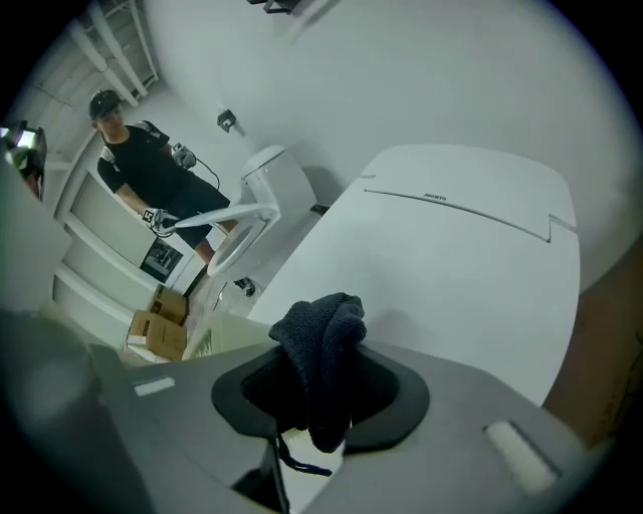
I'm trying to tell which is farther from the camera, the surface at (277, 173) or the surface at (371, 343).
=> the surface at (277, 173)
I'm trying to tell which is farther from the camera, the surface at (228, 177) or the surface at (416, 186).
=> the surface at (228, 177)
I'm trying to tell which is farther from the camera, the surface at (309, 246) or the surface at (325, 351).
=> the surface at (309, 246)
